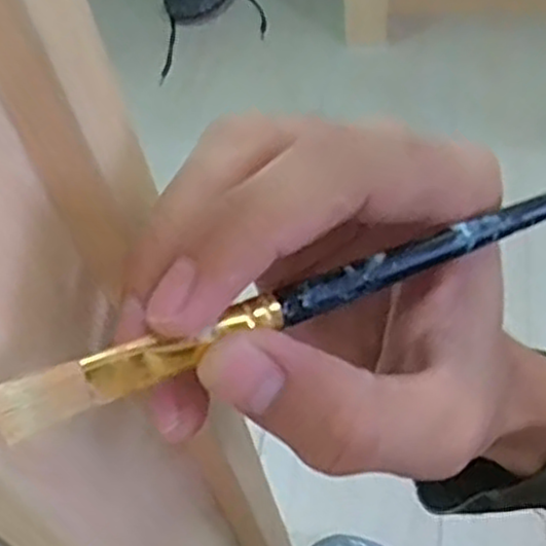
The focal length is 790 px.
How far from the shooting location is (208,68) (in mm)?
1265

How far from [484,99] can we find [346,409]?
1.076 m

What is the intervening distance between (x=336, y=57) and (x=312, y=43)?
0.170 ft

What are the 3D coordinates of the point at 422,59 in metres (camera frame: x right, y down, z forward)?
(0.230, -0.328, 1.196)

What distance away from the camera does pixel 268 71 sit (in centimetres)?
126.3

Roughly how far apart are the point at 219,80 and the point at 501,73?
43.3 centimetres

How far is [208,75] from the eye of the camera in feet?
4.119

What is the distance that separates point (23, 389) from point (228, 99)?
112.1 cm

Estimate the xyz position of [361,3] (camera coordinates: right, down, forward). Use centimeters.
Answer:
(13.7, -41.5, 120.7)

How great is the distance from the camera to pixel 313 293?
153 millimetres

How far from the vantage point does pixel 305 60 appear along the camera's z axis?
1272 mm

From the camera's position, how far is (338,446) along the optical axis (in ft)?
0.466

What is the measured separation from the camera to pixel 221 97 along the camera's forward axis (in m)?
1.212

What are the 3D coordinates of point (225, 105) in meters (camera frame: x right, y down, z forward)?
(-0.070, -0.256, 1.213)

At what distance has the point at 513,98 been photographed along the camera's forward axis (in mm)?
1129

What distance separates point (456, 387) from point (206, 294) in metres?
0.061

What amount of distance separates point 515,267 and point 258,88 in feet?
1.673

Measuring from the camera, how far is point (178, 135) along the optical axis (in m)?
1.171
